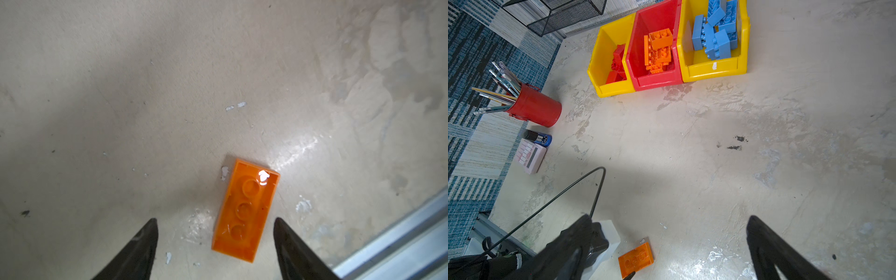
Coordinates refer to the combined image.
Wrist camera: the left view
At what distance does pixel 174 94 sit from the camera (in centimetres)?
12.1

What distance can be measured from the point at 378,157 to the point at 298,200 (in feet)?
0.22

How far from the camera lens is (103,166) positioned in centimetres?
12.5

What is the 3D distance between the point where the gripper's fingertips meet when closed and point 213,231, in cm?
3.6

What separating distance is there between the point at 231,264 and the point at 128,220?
9.0 centimetres

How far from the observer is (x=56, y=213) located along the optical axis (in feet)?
0.42

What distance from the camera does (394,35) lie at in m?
0.12

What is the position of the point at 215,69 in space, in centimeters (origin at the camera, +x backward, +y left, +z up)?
(-11.9, 0.1, 4.7)

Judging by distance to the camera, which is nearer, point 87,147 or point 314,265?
point 314,265

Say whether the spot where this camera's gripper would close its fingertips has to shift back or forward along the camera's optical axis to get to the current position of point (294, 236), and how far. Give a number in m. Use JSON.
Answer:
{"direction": "back", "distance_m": 0.019}

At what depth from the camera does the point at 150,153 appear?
123 mm

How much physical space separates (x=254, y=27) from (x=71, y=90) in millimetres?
149

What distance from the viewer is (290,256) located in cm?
7.5

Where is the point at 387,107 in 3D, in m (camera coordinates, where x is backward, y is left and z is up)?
(-0.118, -0.130, 0.020)

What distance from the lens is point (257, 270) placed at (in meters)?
0.13

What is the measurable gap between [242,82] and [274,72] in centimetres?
2.5

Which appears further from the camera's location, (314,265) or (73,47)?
(73,47)

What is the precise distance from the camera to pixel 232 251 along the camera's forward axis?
0.11m

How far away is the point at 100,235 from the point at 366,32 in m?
0.25

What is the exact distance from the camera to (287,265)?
0.08m

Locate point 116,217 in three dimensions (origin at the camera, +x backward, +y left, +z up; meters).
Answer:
(-0.126, 0.081, -0.062)

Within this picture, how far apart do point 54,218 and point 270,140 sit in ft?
0.60

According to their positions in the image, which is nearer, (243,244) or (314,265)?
(314,265)

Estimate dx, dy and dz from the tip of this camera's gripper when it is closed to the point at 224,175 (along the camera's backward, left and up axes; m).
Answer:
(-0.028, -0.007, 0.021)

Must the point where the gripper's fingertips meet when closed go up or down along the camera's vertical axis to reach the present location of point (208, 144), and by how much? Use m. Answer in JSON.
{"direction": "up", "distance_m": 0.044}
